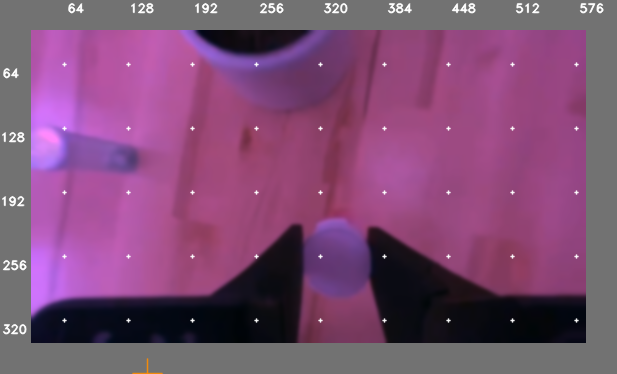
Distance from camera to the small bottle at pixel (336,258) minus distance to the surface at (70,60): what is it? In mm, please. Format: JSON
{"estimate_mm": -123}

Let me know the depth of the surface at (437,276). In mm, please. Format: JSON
{"estimate_mm": 67}

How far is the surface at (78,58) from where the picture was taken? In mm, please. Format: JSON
{"estimate_mm": 222}

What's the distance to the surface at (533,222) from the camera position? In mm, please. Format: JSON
{"estimate_mm": 188}

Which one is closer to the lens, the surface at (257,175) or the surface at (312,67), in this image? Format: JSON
{"estimate": "surface at (312,67)"}

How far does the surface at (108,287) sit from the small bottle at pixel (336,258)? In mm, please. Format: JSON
{"estimate_mm": 216}

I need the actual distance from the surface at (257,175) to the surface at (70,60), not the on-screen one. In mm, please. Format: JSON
{"estimate_mm": 180}

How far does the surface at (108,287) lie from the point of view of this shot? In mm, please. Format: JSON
{"estimate_mm": 221}

